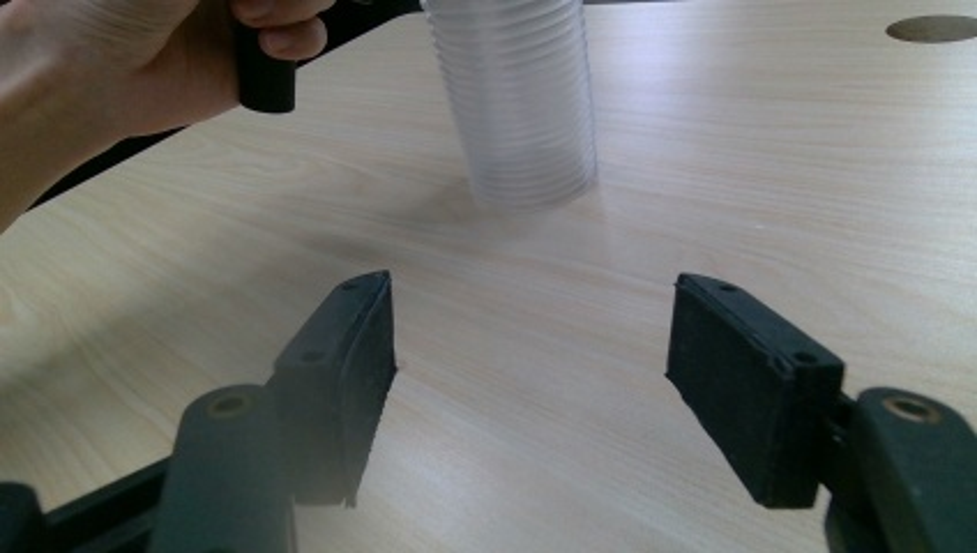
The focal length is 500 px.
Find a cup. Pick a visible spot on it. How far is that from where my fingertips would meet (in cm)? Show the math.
Where the fingertips would meet: at (526, 314), depth ≈ 11.2 cm
Cup: at (510, 42), depth ≈ 20.4 cm
Ahead = object depth - fingertip depth = 20.4 - 11.2 = 9.2 cm
Right of the fingertips ≈ 0.1 cm
Down from the fingertips ≈ -10.5 cm
Distance = √(ahead² + right² + down²) = √(9.2² + 0.1² + (-10.5)²) = 14.0 cm
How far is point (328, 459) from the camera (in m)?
0.070
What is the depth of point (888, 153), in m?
0.231
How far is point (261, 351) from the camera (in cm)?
21.9
